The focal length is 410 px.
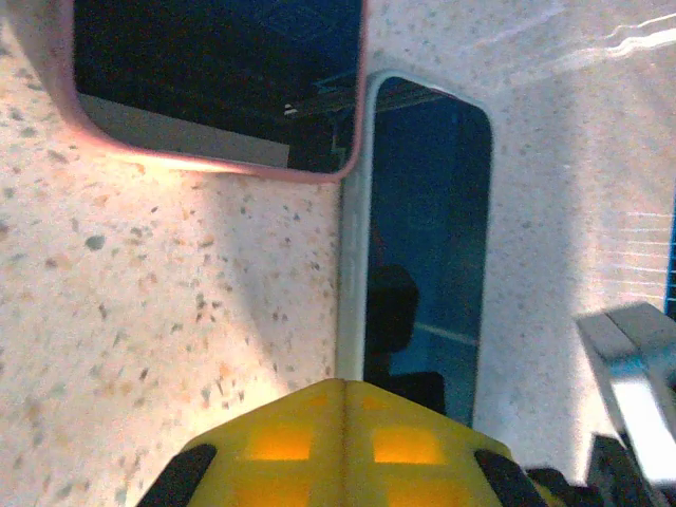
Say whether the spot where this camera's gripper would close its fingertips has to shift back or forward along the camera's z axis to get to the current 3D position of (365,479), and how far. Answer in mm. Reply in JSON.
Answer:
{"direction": "back", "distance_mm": 37}

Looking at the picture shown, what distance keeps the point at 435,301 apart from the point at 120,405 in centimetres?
11.3

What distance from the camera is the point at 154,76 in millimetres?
81

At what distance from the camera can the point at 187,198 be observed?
0.319 ft

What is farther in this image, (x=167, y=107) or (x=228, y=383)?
(x=228, y=383)

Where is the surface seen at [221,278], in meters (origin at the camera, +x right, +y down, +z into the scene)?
(-0.030, 0.006, 0.105)

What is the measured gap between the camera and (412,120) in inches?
5.68

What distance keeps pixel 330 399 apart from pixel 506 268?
6.18 inches

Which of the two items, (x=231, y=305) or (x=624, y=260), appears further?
(x=624, y=260)

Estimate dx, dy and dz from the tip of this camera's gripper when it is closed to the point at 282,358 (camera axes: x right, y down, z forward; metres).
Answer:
(-0.017, -0.004, 0.026)

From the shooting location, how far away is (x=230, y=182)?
0.104 metres

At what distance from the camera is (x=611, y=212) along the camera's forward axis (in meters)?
0.321

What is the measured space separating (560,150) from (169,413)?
0.247 m

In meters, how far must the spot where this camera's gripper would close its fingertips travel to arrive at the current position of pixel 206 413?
0.037

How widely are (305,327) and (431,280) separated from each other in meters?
0.059

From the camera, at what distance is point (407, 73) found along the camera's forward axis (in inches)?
5.62

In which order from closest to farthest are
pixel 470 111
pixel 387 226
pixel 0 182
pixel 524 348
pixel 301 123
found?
pixel 0 182, pixel 301 123, pixel 387 226, pixel 470 111, pixel 524 348

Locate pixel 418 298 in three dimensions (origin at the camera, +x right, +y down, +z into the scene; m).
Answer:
(0.030, 0.017, 0.154)

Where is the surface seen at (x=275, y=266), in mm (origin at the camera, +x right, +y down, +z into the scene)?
(-18, 4, 115)

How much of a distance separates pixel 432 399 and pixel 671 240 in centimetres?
49.5

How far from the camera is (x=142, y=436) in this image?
0.309ft

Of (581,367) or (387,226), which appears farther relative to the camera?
(581,367)

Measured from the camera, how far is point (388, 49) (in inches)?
5.46

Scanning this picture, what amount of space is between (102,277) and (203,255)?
0.074ft

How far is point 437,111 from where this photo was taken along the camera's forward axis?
0.503 feet

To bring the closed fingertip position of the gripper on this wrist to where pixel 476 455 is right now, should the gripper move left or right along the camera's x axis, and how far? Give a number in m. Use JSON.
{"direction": "right", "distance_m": 0.020}

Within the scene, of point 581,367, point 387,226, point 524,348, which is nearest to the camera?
point 387,226
